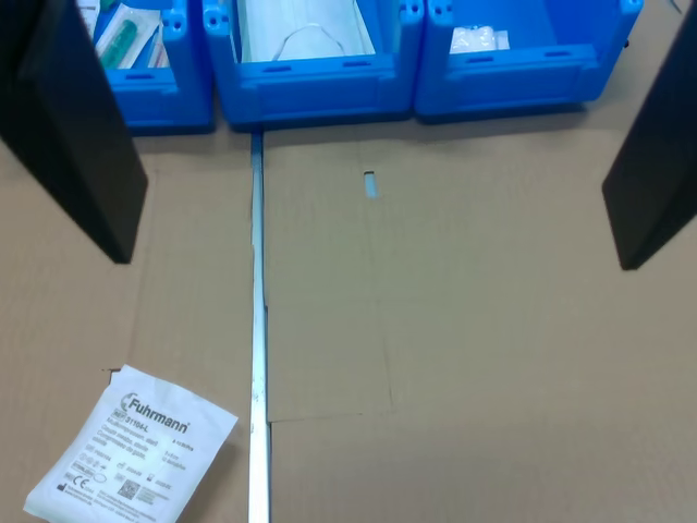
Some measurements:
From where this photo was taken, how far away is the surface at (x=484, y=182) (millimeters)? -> Its depth is about 508 millimeters.
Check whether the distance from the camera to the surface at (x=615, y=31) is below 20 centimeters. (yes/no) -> No
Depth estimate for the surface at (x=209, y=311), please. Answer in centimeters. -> Looks like 43.4 centimeters.
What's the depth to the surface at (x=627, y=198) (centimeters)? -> 11.4 centimeters from the camera.
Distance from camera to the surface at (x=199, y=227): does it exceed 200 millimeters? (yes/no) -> Yes
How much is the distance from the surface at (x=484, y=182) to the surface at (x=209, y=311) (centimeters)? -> Close to 22.5 centimeters.
